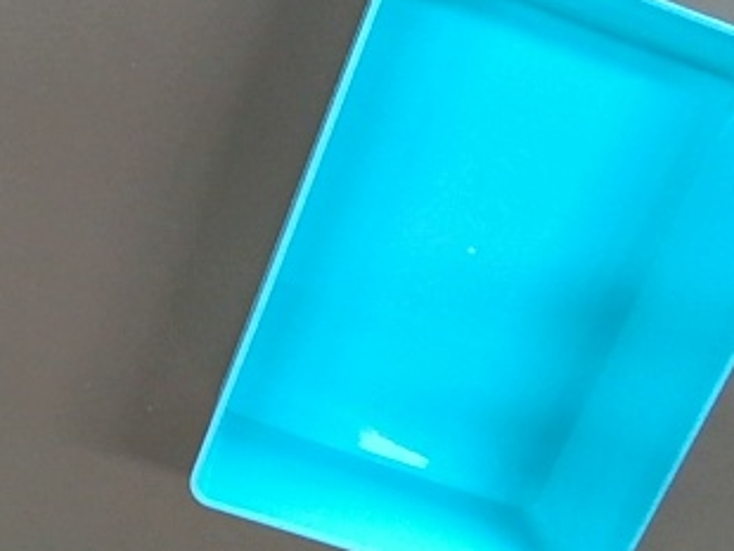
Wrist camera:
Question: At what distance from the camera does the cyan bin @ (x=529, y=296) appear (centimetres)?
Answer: Somewhere near 58.5 centimetres.

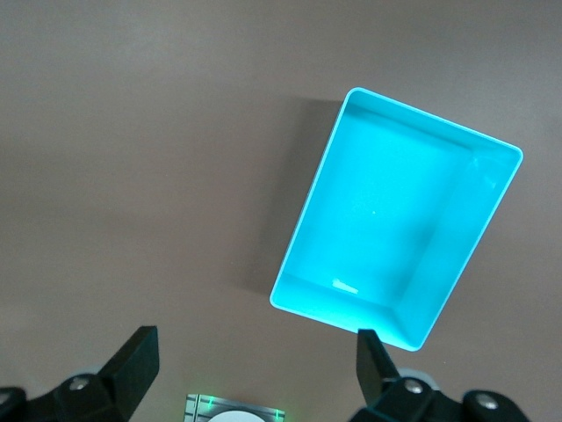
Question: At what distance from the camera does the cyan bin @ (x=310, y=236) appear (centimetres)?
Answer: Somewhere near 57.0 centimetres.

